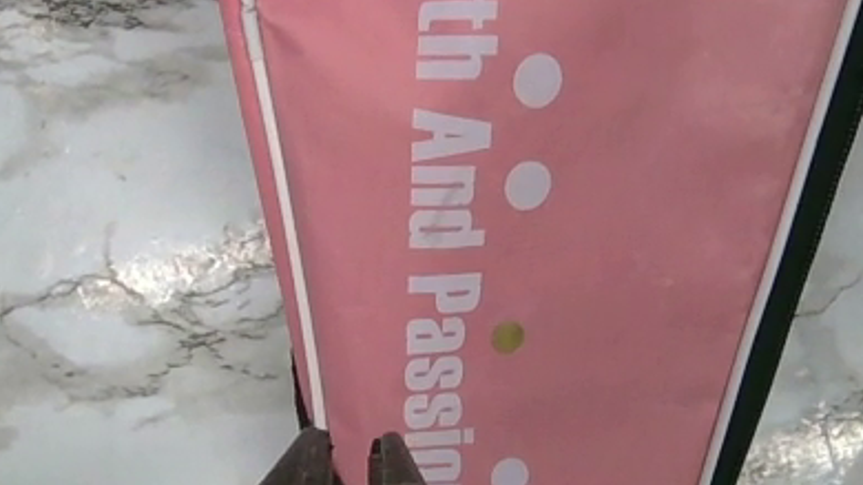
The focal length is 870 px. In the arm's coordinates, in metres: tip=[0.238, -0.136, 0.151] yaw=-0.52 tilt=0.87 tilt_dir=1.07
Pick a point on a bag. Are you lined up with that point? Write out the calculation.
Bag: at (556, 40)
Spot straight below the gripper: (372, 412)
Offset right in the picture ≈ 0.043 m
Offset up in the picture ≈ 0.084 m
Picture right, in the arm's axes = (cos(yaw), sin(yaw)) = (cos(-0.52), sin(-0.52)) = (0.868, -0.497)
Picture up, in the arm's axes = (-sin(yaw), cos(yaw)) = (0.497, 0.868)
Move = offset right × picture right + offset up × picture up = 0.043 × (0.868, -0.497) + 0.084 × (0.497, 0.868) = (0.079, 0.052) m
New position = tip + move = (0.238, -0.136) + (0.079, 0.052) = (0.317, -0.084) m
Length of the move = √(0.079² + 0.052²) = 0.095 m
Lined up (within 0.02 m)? 0.095 ≥ 0.02, so no
